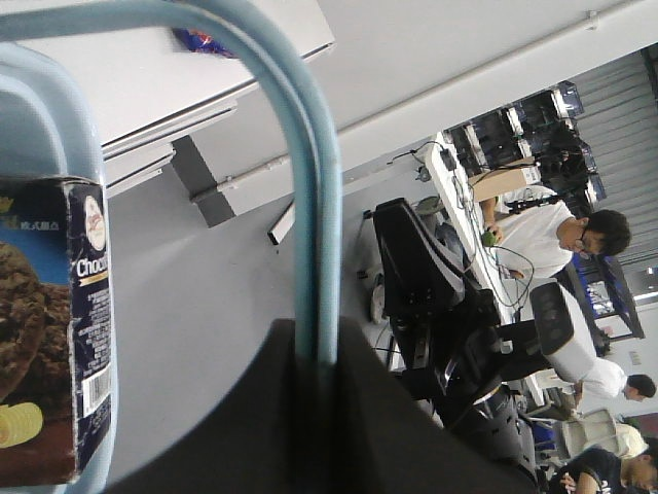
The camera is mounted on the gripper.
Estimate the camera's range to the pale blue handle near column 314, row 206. 9.4 cm
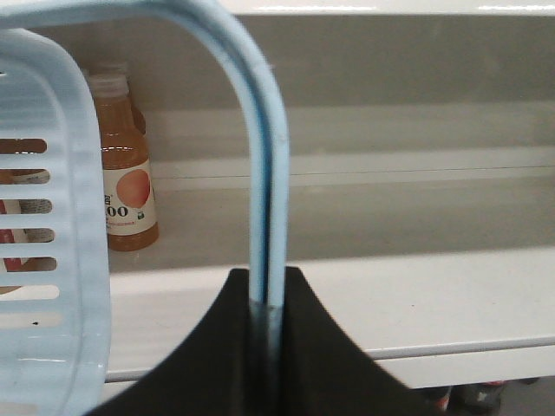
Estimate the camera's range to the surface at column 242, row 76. 9.2 cm
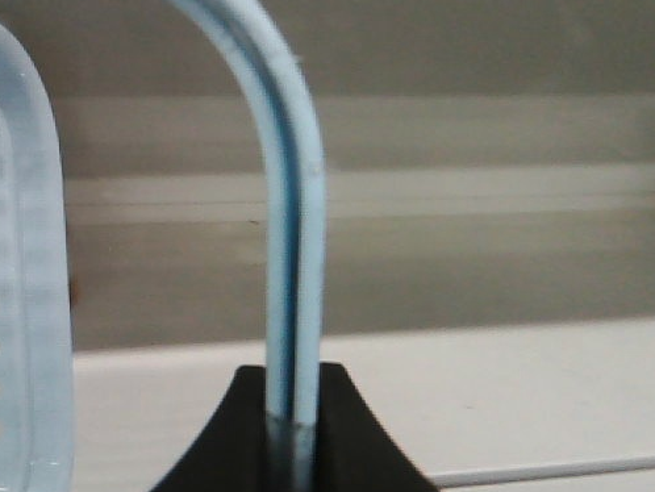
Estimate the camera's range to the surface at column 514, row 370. 45.6 cm
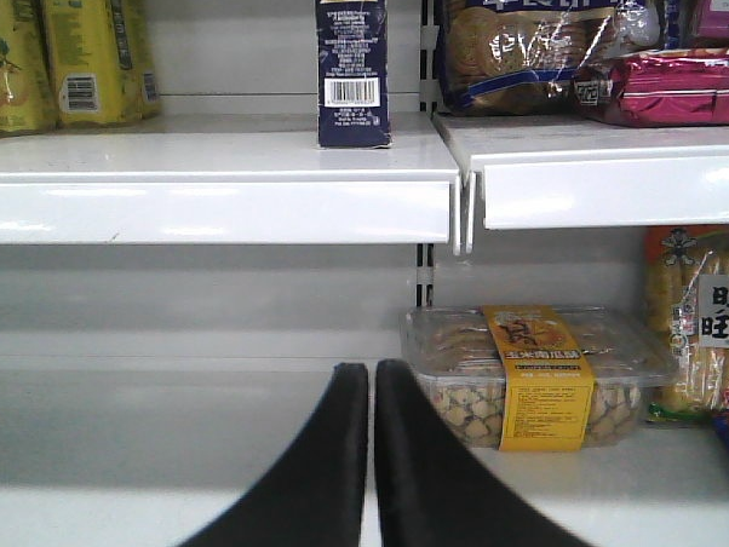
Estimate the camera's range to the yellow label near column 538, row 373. 50.9 cm
